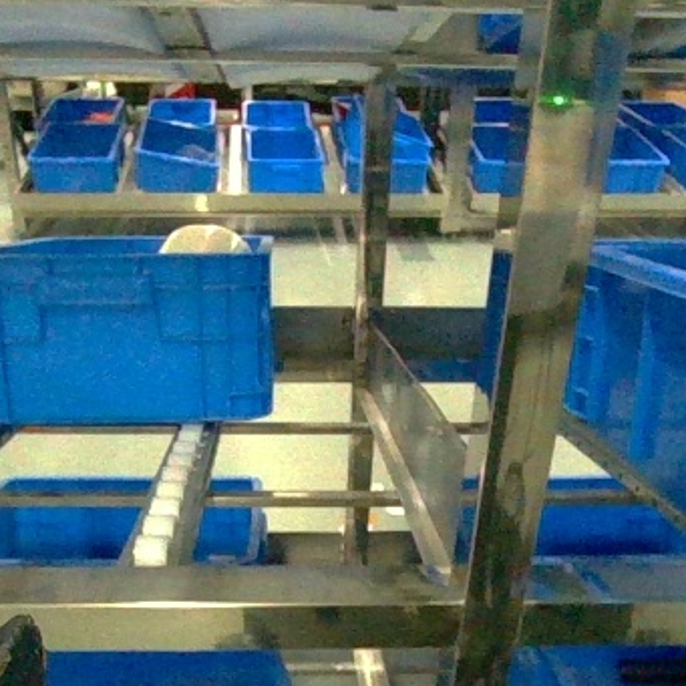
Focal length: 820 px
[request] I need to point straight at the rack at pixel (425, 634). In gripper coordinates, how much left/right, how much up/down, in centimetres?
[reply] 5.9 centimetres to the right, 27.4 centimetres down.
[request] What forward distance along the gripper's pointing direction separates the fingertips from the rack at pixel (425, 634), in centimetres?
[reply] About 29.9 centimetres.
